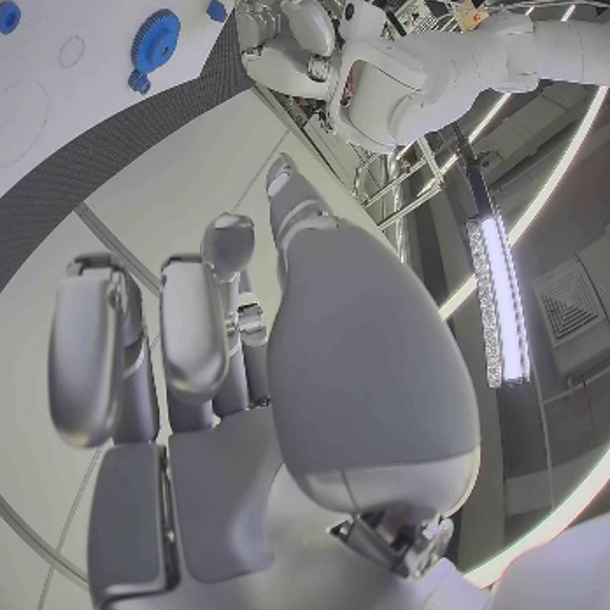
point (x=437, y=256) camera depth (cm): 272.8
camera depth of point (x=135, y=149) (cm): 32.1
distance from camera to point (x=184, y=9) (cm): 15.8
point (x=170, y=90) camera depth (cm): 27.5
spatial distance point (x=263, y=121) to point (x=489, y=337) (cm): 131.7
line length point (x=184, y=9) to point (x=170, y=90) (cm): 14.2
